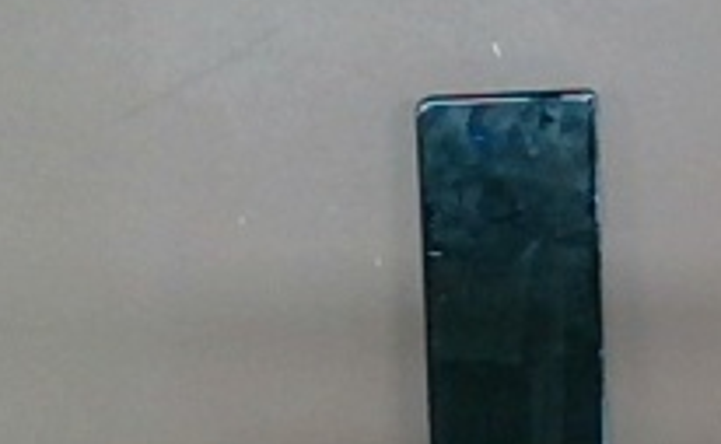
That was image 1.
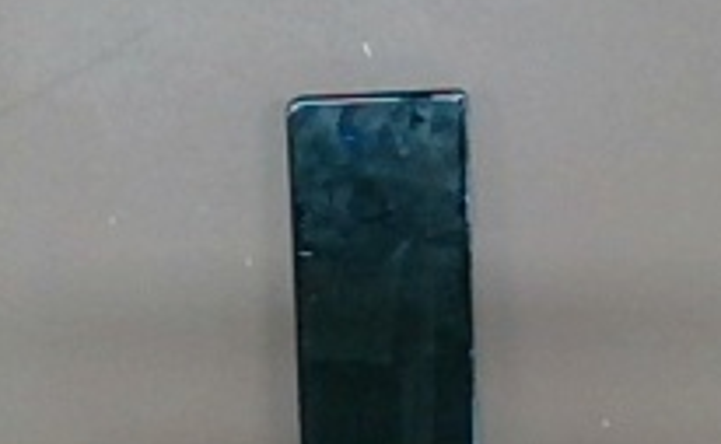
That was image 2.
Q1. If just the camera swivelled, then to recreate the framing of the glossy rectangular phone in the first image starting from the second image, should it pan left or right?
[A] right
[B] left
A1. B

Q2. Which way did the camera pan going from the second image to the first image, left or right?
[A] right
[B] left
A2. B

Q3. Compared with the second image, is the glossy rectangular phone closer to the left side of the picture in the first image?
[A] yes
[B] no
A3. B

